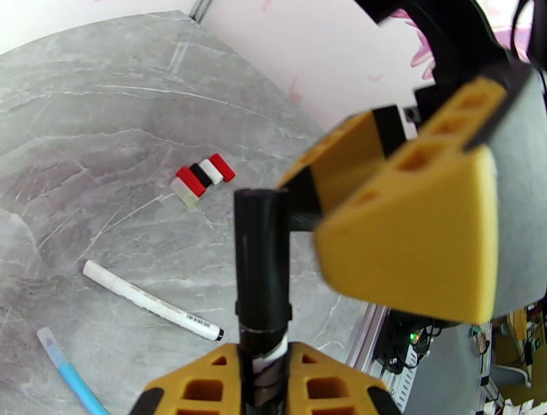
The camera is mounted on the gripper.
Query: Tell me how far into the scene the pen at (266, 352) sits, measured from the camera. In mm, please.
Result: 75 mm
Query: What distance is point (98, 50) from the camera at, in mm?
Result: 349 mm
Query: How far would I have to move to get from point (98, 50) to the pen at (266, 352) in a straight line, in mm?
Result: 504 mm
